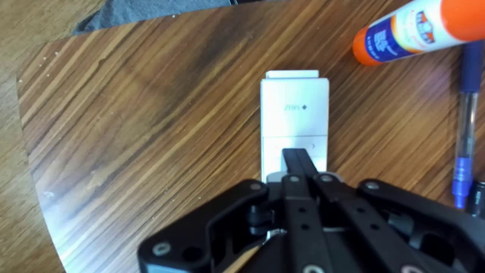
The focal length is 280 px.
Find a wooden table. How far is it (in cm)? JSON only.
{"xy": [151, 113], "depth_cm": 18.8}
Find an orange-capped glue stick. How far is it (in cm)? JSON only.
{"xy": [413, 30], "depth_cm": 13.0}
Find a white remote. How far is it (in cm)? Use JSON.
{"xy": [294, 107], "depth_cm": 17.5}
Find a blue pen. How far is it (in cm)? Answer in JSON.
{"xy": [466, 128], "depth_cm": 19.7}
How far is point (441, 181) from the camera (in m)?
0.208
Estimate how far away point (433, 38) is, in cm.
12.3
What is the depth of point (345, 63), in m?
0.192
